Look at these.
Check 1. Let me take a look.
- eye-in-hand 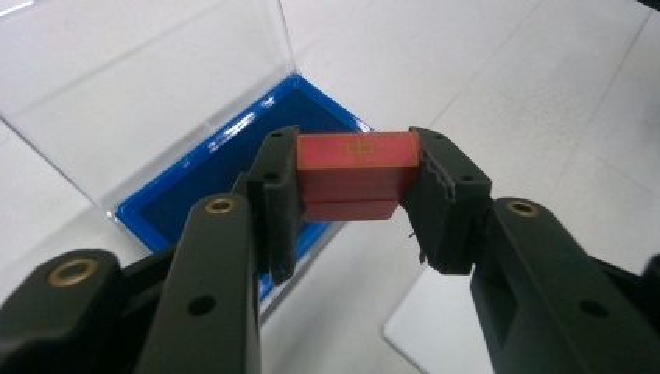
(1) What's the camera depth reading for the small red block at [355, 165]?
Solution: about 81mm
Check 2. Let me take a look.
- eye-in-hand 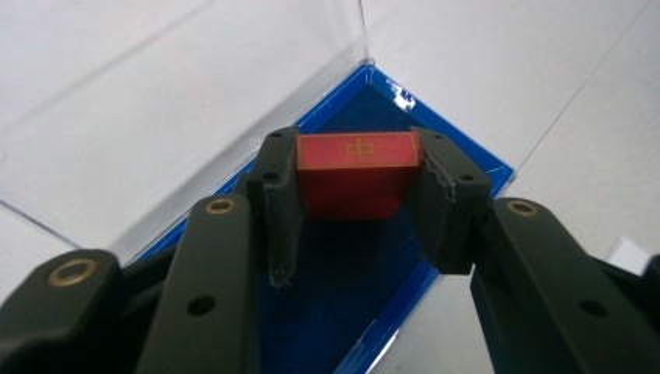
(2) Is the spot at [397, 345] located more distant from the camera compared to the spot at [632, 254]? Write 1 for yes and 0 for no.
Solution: 0
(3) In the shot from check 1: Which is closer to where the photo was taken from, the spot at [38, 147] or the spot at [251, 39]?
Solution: the spot at [38, 147]
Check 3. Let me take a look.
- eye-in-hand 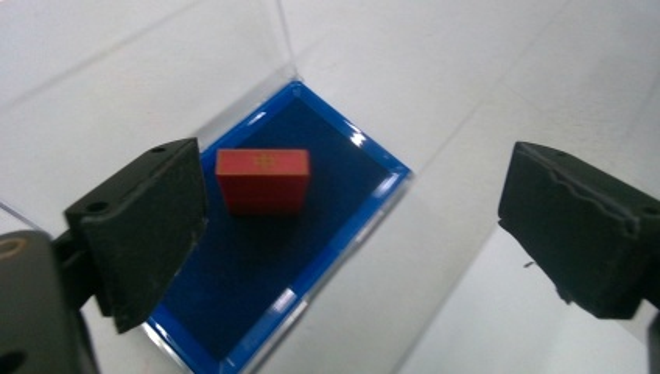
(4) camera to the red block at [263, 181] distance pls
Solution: about 123mm
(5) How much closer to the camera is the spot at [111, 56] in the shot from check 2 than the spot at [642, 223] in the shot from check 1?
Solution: 58mm
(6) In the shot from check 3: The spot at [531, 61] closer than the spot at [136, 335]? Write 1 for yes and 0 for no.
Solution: 0
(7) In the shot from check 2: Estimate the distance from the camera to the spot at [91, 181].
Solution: about 143mm
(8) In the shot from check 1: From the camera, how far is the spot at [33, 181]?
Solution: about 176mm
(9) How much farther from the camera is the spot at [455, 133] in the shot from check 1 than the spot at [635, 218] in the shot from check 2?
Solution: 80mm
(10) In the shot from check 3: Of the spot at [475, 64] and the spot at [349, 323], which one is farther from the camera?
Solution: the spot at [475, 64]
